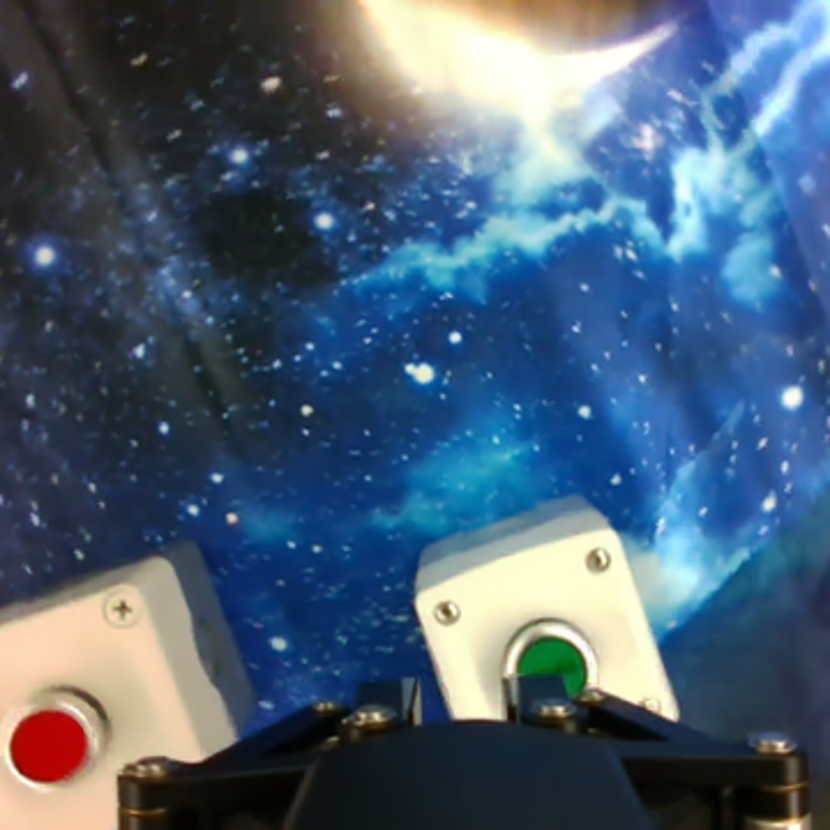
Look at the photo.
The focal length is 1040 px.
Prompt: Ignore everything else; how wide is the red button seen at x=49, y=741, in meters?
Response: Around 0.023 m.

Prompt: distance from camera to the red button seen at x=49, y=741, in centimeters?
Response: Around 31.5 cm.

